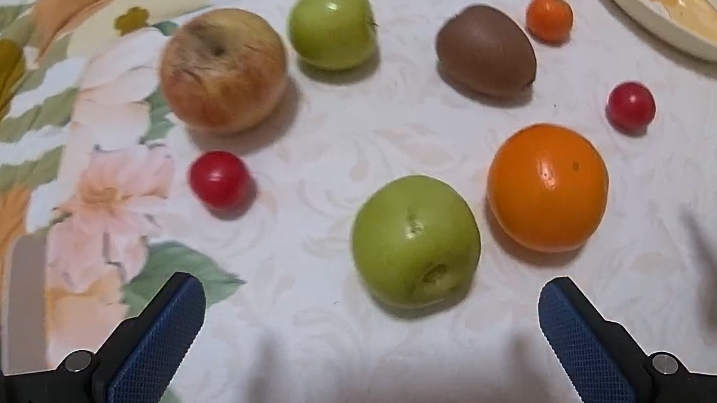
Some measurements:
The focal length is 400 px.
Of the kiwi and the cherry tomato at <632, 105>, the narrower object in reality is the cherry tomato.
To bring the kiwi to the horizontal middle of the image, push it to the left.
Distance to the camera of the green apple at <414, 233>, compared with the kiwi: closer.
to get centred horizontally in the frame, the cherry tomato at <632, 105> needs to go left.
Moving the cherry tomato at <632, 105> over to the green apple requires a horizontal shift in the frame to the left.
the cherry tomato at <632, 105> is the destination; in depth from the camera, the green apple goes farther
